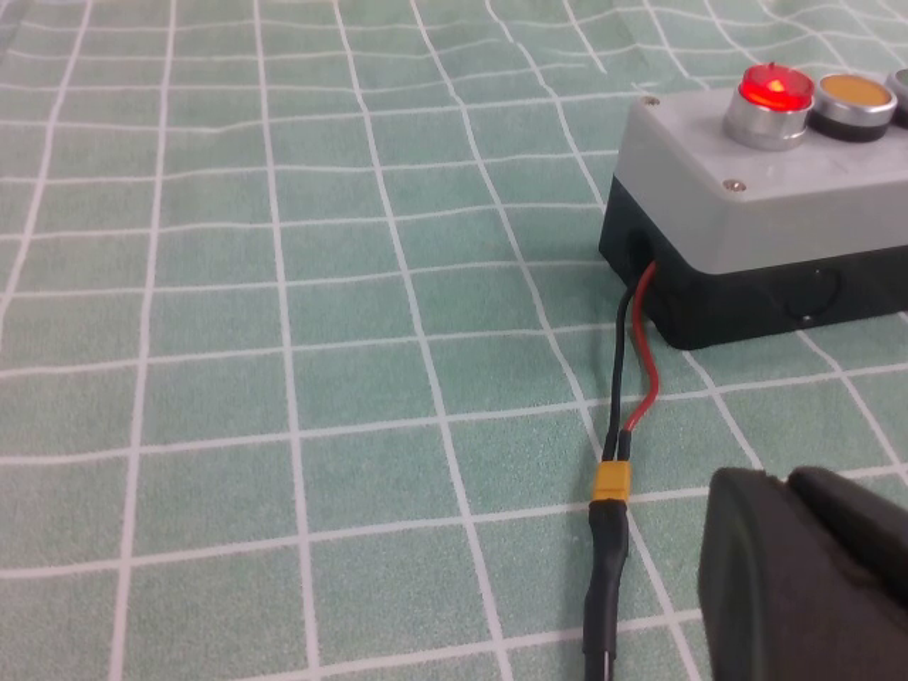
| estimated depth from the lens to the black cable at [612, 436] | 278 millimeters |
